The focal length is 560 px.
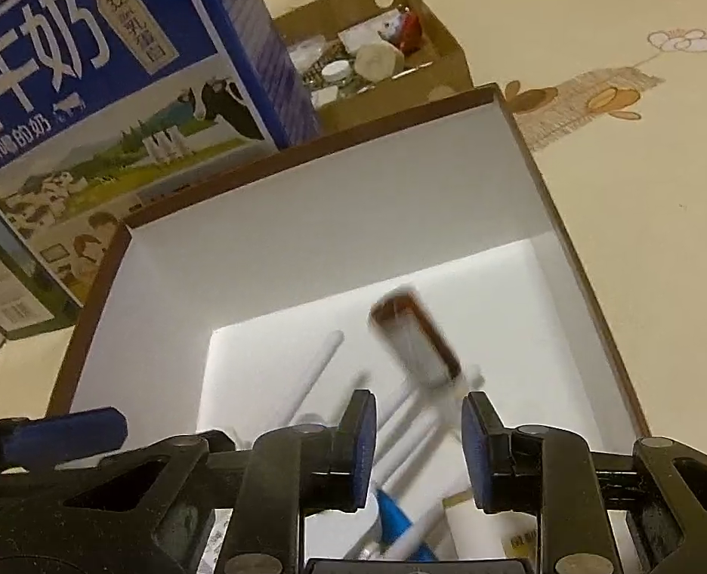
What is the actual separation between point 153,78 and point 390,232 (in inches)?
6.74

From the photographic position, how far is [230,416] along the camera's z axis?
358mm

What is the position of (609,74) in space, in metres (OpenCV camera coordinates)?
(0.231, -0.196, 0.453)

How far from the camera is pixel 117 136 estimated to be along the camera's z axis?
31.0 centimetres

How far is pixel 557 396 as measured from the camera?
0.916 feet

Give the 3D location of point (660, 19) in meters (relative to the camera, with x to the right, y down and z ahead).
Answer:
(0.321, -0.287, 0.488)

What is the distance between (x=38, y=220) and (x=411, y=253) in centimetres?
26.3

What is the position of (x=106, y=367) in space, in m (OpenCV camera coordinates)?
(-0.139, 0.045, 0.292)

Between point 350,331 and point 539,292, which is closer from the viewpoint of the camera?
point 539,292

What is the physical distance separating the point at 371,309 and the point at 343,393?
0.206 ft

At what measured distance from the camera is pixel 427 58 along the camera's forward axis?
0.563m

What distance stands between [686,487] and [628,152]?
0.376m

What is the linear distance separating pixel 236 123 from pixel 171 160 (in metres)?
0.049

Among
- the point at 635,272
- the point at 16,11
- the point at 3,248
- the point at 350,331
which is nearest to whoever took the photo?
the point at 16,11

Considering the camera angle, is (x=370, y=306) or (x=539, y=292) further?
(x=370, y=306)

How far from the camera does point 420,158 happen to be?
12.33 inches

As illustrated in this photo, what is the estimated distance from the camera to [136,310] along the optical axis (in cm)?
33.5

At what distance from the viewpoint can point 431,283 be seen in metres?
0.365

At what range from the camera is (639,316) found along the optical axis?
29.5cm

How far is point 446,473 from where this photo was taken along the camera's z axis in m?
0.277

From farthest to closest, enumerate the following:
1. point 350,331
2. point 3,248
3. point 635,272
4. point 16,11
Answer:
point 3,248 > point 350,331 > point 635,272 > point 16,11

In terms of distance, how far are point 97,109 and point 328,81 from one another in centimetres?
34.5

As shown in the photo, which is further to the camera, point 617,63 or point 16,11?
point 617,63
